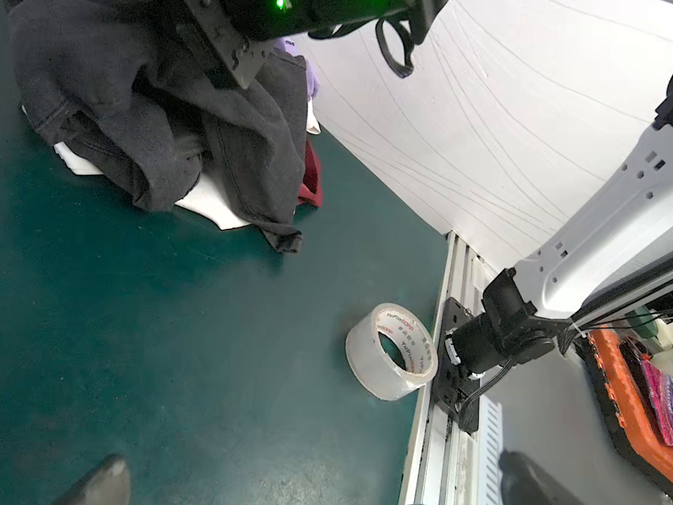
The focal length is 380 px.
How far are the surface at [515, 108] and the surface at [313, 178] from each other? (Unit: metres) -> approx. 0.375 m
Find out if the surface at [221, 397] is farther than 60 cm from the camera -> nope
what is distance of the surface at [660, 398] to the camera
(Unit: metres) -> approx. 0.707 m
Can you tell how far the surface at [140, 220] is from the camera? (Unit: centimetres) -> approx. 35.9 cm
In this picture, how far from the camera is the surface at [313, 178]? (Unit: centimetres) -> approx. 57.6 cm
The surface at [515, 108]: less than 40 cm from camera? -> nope
